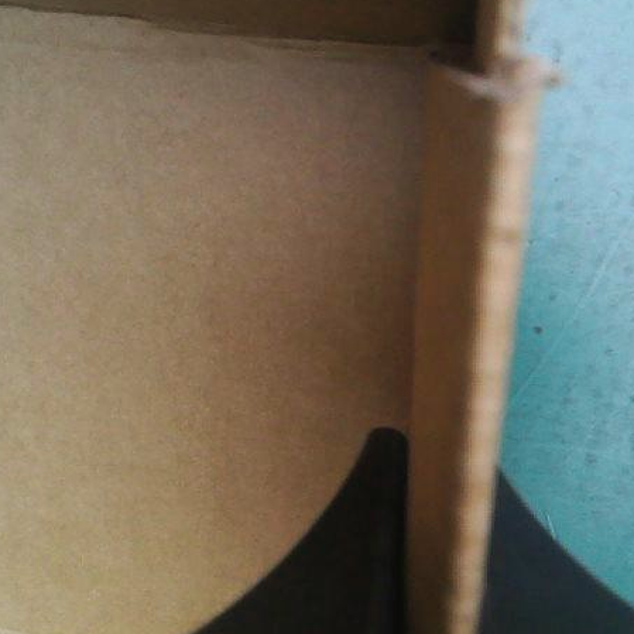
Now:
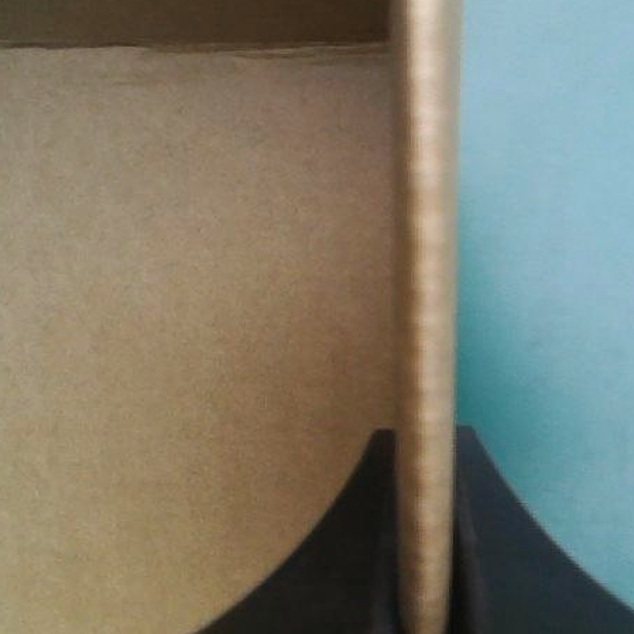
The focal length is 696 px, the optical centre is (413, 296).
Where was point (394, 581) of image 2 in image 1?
on the gripper
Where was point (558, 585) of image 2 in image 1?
on the gripper
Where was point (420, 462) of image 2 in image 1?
moved
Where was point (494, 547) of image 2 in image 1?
on the gripper
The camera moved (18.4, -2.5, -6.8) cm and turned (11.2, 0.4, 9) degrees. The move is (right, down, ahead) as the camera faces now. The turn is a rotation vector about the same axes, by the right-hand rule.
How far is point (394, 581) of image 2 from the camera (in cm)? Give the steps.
Match in image 1: it moves with the camera, so can't triangulate
Depth by eye ~ 7.7 cm
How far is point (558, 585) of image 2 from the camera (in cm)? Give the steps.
Match in image 1: it moves with the camera, so can't triangulate
Depth by eye ~ 7.4 cm
